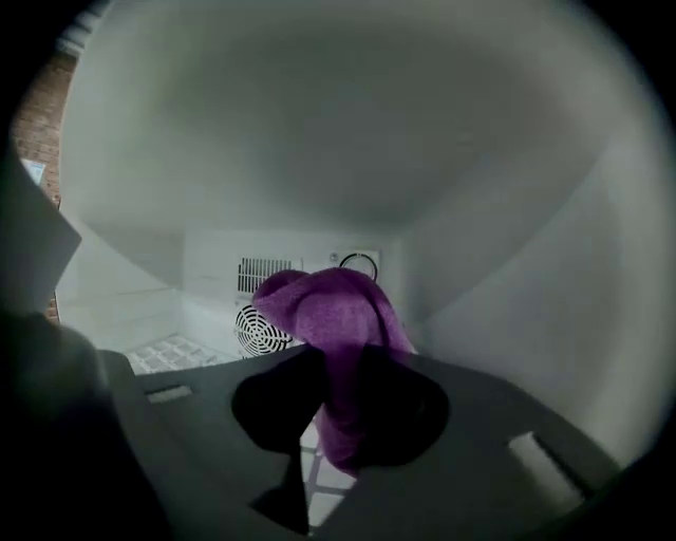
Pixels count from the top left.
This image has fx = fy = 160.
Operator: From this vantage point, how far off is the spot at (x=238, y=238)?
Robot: Around 191 millimeters.
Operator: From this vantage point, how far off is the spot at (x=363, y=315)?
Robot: Around 94 millimeters.
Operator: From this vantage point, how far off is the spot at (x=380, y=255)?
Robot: Around 175 millimeters.
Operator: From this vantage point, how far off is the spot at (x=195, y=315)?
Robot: Around 201 millimeters.
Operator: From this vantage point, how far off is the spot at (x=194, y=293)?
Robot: Around 201 millimeters.
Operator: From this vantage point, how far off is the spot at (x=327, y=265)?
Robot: Around 181 millimeters.
